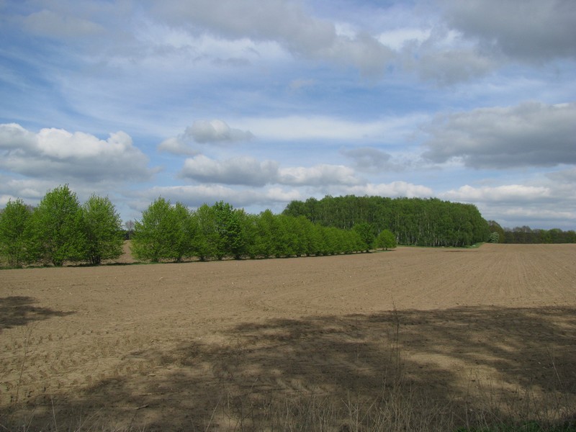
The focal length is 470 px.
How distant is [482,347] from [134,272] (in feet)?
92.2

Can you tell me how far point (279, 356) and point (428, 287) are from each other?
16.7 meters

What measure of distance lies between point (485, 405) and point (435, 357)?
2.86 metres

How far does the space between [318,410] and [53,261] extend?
40380mm

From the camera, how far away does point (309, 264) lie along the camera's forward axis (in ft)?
160

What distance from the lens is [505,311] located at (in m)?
15.5

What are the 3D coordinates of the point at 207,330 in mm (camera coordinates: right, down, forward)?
(-2101, 2987, 12219)

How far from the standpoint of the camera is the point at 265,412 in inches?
244

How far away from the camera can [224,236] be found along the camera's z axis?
56656 millimetres

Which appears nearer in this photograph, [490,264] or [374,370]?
[374,370]

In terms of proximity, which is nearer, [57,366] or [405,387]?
[405,387]

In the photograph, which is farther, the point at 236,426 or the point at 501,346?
the point at 501,346

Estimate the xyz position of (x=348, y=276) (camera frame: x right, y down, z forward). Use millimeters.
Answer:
(4117, 4117, 31594)

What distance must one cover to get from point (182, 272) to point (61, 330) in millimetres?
22034

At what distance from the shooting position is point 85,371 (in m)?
8.39

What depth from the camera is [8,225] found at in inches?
1497

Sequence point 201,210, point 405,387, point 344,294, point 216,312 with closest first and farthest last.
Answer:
point 405,387, point 216,312, point 344,294, point 201,210

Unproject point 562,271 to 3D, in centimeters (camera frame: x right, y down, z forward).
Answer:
(2138, 434, 3634)

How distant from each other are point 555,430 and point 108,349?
841 centimetres

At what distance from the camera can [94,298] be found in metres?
19.0

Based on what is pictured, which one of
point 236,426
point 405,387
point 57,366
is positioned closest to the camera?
point 236,426

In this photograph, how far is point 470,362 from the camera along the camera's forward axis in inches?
350

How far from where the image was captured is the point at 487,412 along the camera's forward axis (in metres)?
6.25
